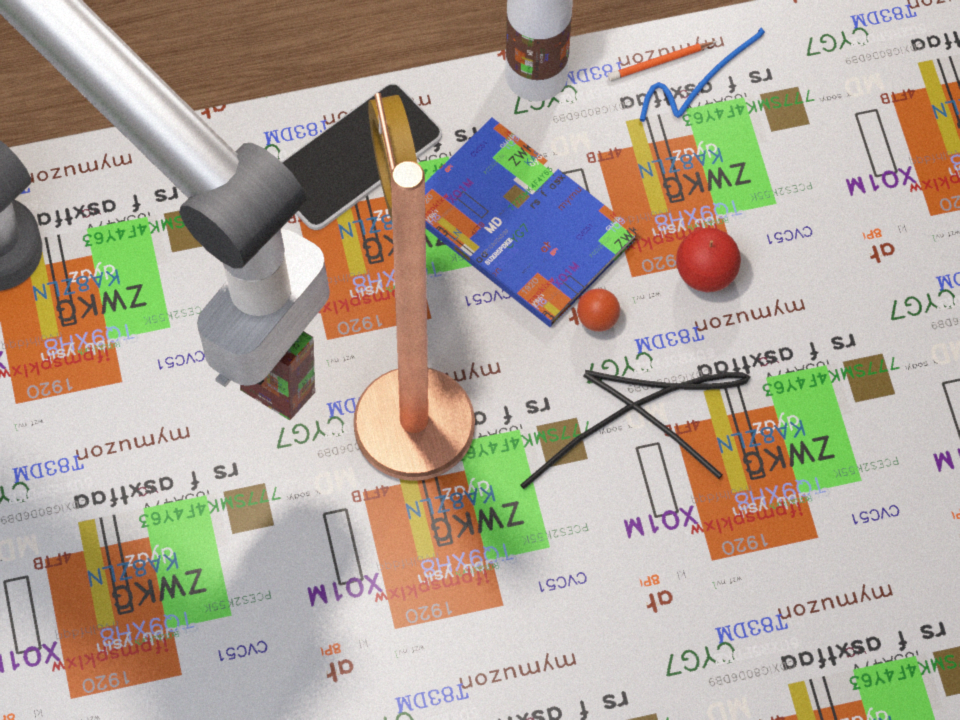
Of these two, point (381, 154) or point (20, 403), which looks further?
point (20, 403)

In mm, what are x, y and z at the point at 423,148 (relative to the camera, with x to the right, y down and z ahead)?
(-53, -200, 2965)

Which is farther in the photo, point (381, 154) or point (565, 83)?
point (565, 83)

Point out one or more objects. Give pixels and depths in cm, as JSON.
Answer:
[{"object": "ball", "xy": [598, 310], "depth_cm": 286.2}]

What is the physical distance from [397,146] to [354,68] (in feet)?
3.79

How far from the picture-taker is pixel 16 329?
289.0cm

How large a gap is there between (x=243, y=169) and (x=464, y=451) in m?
0.56

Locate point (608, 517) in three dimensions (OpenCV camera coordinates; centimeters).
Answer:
(11.5, 14.1, 281.6)

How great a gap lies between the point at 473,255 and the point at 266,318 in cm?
47.4

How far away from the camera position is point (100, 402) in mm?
2860

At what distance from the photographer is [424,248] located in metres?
2.52

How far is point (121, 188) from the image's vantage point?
295.3 cm

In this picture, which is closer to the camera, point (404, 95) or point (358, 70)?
point (404, 95)

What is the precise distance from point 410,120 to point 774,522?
1.716ft

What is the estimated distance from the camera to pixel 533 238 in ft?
9.58

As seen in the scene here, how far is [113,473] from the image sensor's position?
2.83m

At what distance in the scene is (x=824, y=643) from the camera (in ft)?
9.08

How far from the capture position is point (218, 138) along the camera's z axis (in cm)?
235.7
